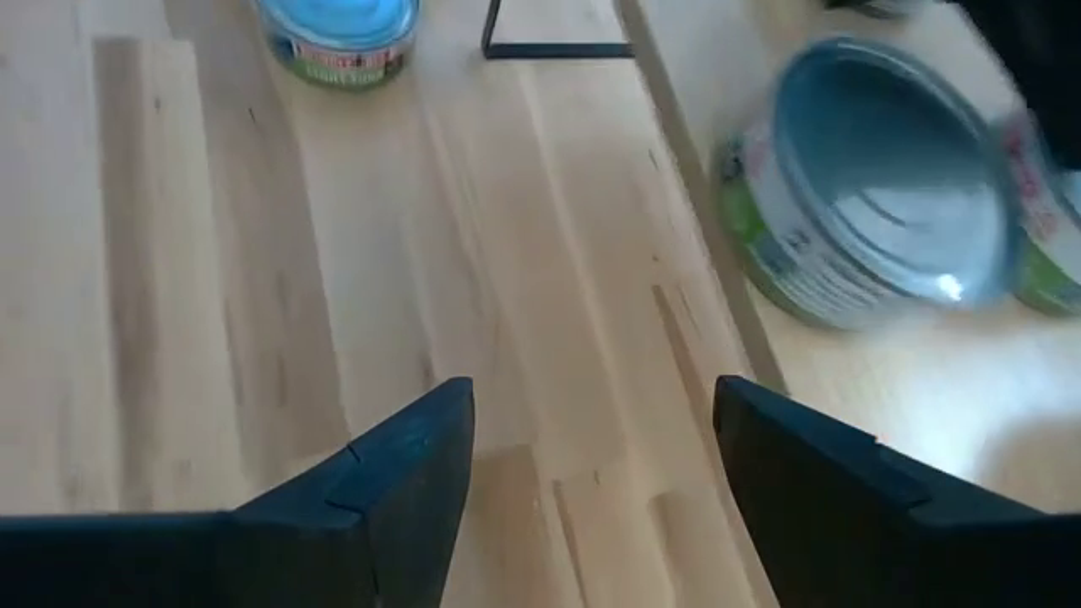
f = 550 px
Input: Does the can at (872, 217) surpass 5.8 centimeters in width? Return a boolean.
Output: True
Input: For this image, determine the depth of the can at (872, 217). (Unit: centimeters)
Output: Approximately 14.8 centimeters
